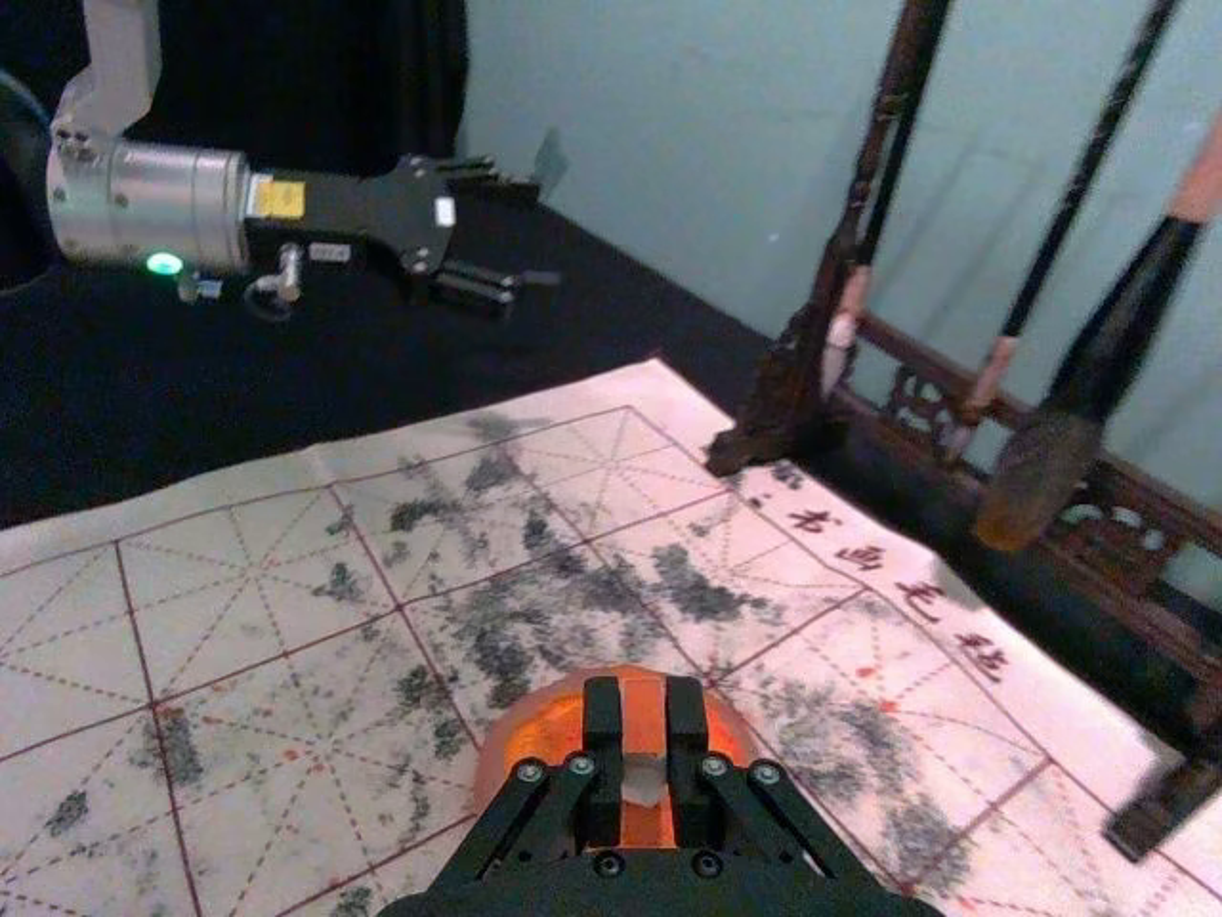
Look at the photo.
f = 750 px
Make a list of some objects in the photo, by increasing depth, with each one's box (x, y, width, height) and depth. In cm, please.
- calligraphy brush: [974, 113, 248, 437], 28.9 cm
- wooden brush stand: [708, 309, 514, 551], 30.1 cm
- calligraphy brush: [821, 2, 128, 395], 38.3 cm

